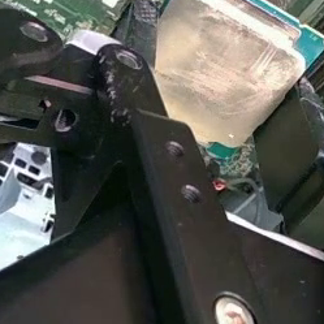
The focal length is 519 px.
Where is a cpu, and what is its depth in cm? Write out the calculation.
Pixel: (225, 55)
Endpoints: (157, 26), (278, 100)
Span in the image = √((278 - 157)² + (100 - 26)²) = 142 px
Actual span ≈ 4.0 cm
Depth = focal length · actual span / span in the image = 519 · 4.0 / 142 = 14.6 cm
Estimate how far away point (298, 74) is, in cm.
14.3
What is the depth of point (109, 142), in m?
0.094
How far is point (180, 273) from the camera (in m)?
0.064
